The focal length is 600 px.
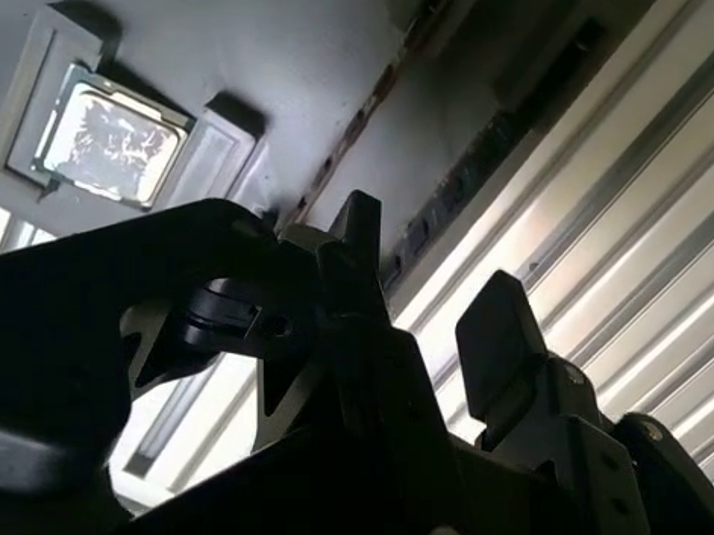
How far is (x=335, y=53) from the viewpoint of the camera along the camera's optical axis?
0.174 m

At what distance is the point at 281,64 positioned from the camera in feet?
0.579

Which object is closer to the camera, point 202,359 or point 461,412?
point 202,359

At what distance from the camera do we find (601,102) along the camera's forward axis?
182 mm

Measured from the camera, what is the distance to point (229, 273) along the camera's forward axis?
0.097m

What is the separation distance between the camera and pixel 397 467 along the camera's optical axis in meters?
0.069

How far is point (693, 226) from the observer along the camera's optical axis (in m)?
0.199

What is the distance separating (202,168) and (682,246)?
16.4cm

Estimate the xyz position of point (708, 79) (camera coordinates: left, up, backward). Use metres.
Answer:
(-0.108, 0.058, -0.176)

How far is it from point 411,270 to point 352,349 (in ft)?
0.347

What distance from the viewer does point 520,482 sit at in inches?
3.30

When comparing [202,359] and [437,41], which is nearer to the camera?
[202,359]

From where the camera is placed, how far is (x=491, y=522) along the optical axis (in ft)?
0.246

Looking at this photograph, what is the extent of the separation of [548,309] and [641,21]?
10.1cm

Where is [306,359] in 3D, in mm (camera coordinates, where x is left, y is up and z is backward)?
(9, -17, -109)

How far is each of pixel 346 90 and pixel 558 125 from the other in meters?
0.068

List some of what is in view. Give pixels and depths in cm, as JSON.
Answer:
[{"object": "ram", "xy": [376, 79], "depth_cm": 17.5}]

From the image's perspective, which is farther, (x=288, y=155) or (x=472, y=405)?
(x=288, y=155)
